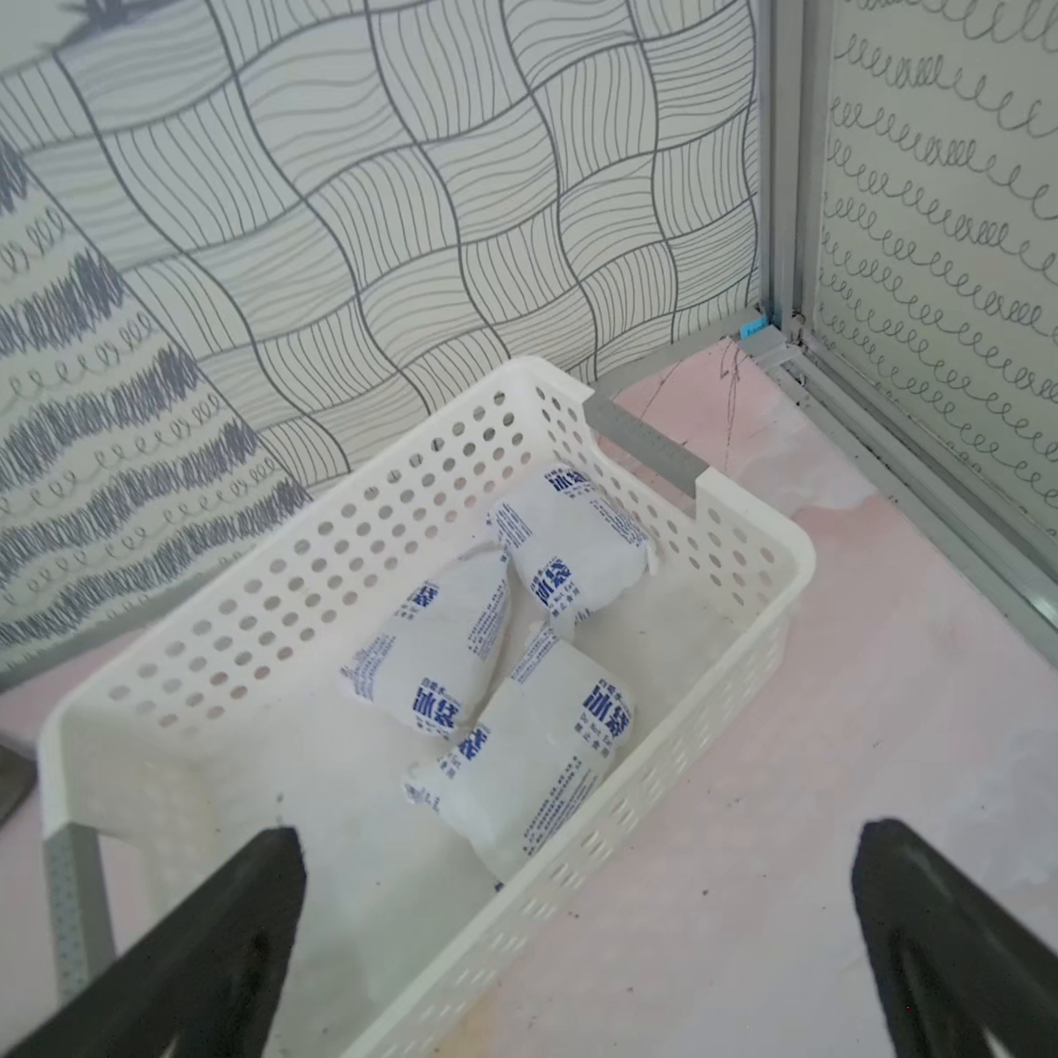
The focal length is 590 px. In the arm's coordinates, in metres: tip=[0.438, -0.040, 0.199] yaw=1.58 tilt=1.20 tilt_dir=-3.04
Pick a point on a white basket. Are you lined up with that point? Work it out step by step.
White basket: at (213, 740)
Where the gripper would land, going straight down: (692, 984)
Error right in the picture ~ -0.255 m
Error up in the picture ~ 0.107 m
Picture right, in the arm's axes = (cos(yaw), sin(yaw)) = (cos(1.58), sin(1.58)) = (-0.009, 1.000)
Picture up, in the arm's axes = (-sin(yaw), cos(yaw)) = (-1.000, -0.009)
Move = error right * picture right + error up * picture up = -0.255 * (-0.009, 1.000) + 0.107 * (-1.000, -0.009) = (-0.105, -0.256) m
New position = tip + move = (0.438, -0.040) + (-0.105, -0.256) = (0.333, -0.296) m
Distance to move = sqrt((-0.105)**2 + (-0.256)**2) = 0.277 m
Lined up (within 0.02 m)? 0.277 >= 0.02, so no
